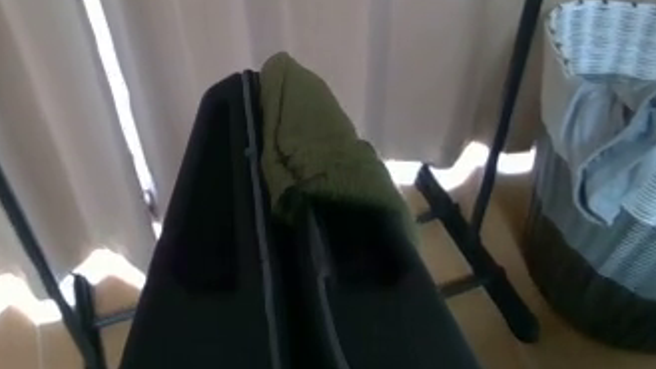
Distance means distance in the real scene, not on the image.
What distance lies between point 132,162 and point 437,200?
2.068ft

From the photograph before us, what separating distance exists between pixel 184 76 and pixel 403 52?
0.39 metres

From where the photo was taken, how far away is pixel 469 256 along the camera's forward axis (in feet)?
4.28

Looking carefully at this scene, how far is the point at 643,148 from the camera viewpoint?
2.776 ft

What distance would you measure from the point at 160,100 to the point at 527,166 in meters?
0.81

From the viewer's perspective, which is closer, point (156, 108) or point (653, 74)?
point (156, 108)

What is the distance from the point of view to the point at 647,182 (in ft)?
3.05

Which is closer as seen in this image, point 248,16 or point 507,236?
point 248,16

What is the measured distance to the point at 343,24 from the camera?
101.5 centimetres

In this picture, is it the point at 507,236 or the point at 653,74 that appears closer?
the point at 653,74

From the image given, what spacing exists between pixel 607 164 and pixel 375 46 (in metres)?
0.38

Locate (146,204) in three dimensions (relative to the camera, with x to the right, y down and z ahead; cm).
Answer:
(-32.0, 3.5, 112.9)

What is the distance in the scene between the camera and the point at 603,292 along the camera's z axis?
3.708ft

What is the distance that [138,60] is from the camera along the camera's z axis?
0.89 metres

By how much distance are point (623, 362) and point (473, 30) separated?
1.970ft

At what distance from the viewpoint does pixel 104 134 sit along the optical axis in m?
0.97

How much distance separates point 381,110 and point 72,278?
2.219 feet

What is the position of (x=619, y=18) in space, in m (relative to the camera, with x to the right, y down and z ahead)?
(0.457, -0.268, 1.120)

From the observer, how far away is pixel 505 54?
121.7cm

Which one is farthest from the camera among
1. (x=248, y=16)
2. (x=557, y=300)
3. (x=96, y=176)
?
(x=557, y=300)

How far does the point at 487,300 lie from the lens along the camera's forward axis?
126.9 cm

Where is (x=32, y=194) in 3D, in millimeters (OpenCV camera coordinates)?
(-496, 19, 1045)

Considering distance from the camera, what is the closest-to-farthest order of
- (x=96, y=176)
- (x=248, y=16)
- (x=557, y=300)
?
(x=248, y=16) → (x=96, y=176) → (x=557, y=300)
